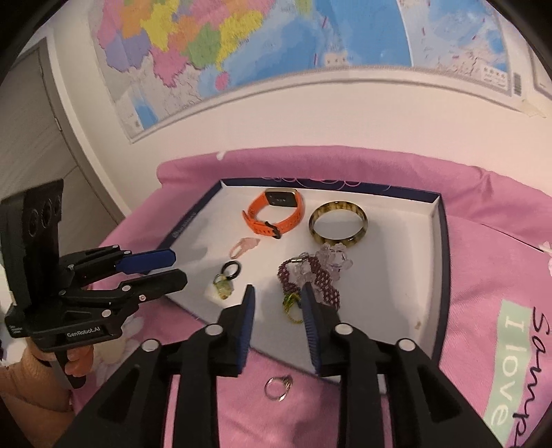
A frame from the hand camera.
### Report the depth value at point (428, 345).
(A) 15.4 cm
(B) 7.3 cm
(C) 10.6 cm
(C) 10.6 cm

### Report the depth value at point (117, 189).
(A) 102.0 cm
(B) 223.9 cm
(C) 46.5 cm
(A) 102.0 cm

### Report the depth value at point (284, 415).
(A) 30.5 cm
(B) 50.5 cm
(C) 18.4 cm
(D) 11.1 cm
(D) 11.1 cm

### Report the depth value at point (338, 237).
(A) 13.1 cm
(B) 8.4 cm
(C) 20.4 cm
(C) 20.4 cm

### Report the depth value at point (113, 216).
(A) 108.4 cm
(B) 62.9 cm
(A) 108.4 cm

